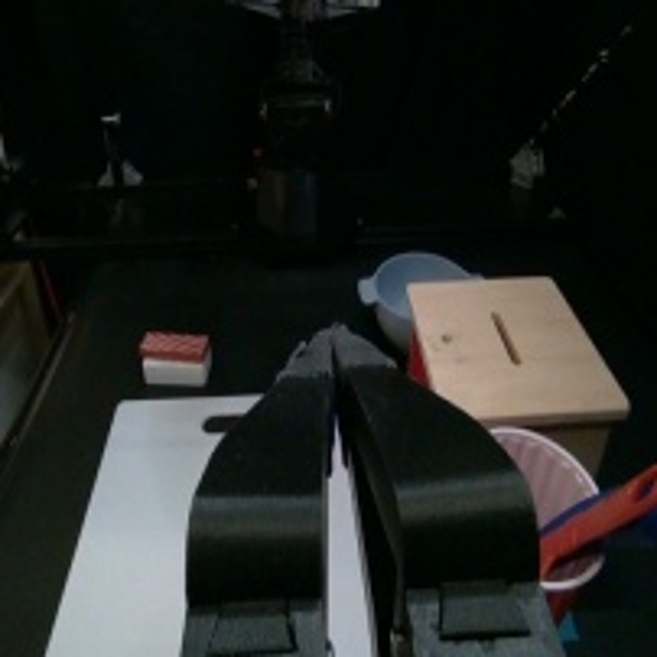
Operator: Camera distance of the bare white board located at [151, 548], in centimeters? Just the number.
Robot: 44.4
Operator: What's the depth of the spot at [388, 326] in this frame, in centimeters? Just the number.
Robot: 60.0
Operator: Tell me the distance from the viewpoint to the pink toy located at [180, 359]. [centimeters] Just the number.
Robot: 57.3
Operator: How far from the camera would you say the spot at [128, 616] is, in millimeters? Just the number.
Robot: 403
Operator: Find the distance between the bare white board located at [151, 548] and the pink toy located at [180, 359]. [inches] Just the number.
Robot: 6.9
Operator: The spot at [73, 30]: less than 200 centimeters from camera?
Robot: yes
